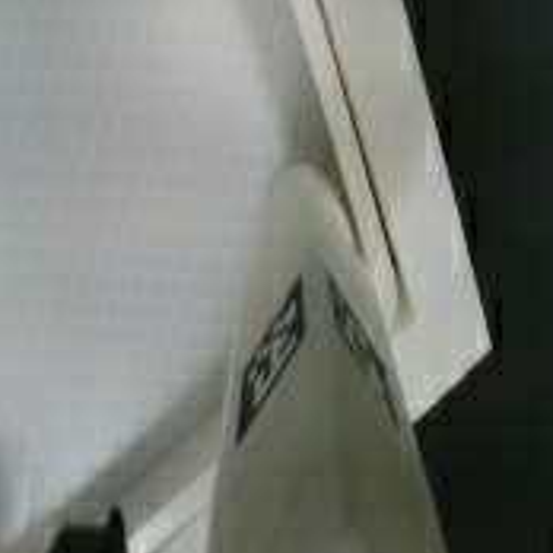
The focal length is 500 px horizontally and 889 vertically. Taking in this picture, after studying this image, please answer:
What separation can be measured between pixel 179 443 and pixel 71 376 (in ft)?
0.140

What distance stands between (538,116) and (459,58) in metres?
0.033

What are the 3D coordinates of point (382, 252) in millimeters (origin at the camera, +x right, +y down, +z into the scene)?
(34, -4, 159)

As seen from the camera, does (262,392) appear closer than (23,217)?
Yes

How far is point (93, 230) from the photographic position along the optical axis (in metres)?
0.186

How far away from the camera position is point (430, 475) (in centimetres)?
20.7

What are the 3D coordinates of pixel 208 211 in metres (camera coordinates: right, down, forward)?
(-0.025, -0.013, 0.185)

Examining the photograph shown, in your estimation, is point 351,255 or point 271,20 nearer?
point 351,255

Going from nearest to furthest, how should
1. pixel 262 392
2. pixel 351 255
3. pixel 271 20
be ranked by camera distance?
pixel 262 392
pixel 351 255
pixel 271 20

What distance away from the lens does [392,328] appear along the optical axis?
0.544 feet

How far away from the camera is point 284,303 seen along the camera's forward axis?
11.3cm

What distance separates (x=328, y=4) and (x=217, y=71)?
1.82 inches

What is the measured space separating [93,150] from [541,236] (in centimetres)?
16.6

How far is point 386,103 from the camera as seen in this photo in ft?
0.498

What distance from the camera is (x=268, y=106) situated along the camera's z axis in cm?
17.8

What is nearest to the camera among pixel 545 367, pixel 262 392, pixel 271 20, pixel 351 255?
pixel 262 392

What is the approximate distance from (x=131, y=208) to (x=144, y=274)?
1.5cm

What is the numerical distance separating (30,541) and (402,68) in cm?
17.7

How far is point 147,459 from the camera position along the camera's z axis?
0.664 feet

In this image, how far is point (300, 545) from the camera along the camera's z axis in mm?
62

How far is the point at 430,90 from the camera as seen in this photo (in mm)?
178

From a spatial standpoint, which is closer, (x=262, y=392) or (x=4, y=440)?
(x=262, y=392)

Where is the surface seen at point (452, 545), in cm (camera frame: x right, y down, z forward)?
(7.6, 6.5, 21.3)
